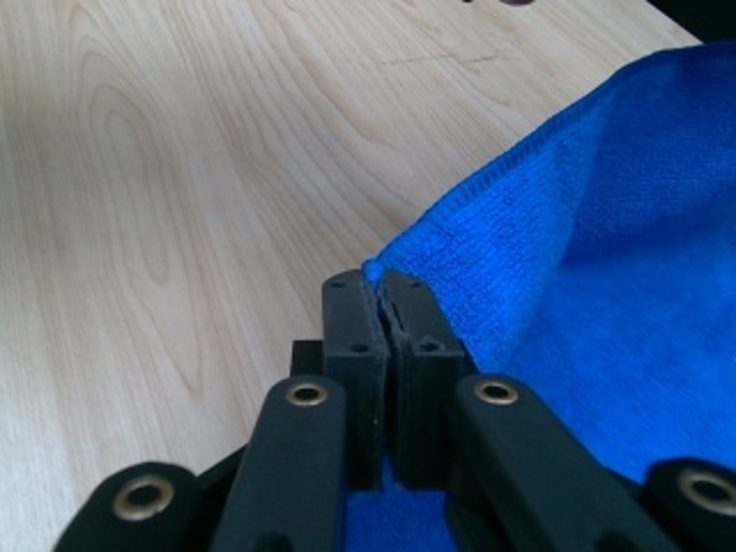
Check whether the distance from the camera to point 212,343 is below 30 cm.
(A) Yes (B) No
A
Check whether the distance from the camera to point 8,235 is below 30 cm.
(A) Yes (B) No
A
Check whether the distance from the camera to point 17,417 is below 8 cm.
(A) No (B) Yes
A
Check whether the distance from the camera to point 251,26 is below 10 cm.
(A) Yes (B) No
B
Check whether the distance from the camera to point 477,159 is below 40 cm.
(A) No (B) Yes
B
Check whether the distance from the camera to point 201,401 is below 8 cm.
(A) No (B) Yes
A
